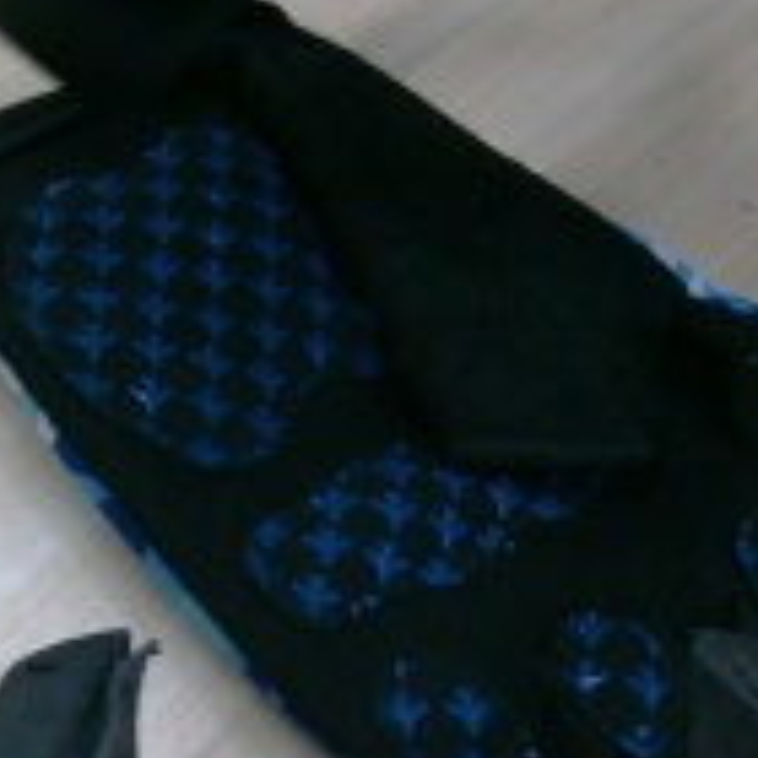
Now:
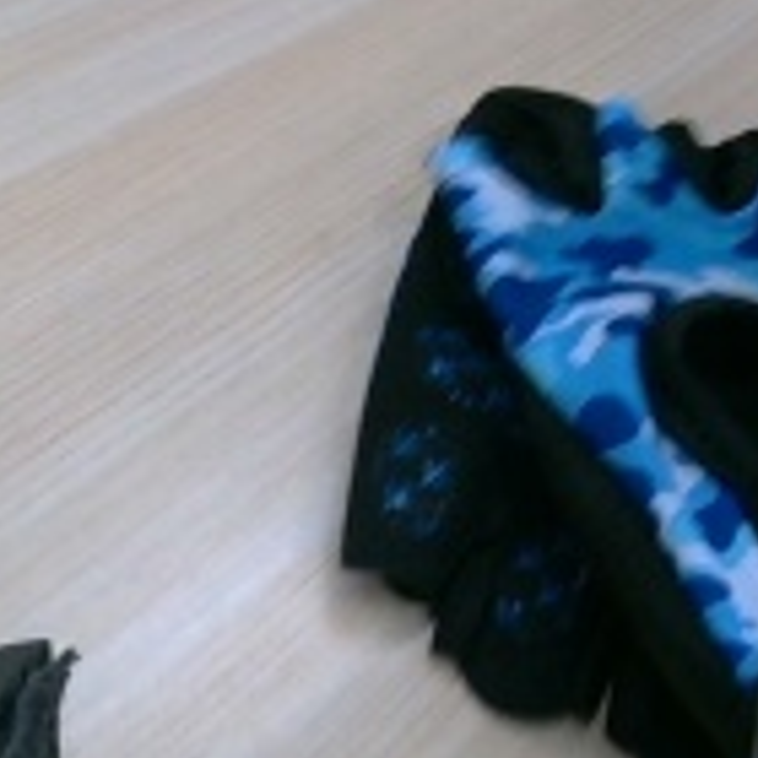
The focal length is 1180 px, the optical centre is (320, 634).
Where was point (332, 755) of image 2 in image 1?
out of view
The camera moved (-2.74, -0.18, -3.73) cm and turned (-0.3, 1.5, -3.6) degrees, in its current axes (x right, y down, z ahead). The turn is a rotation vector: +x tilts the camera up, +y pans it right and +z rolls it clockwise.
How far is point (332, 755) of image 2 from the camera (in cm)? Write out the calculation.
Match in image 1: out of view, so can't triangulate
Estimated depth ≈ 15.5 cm
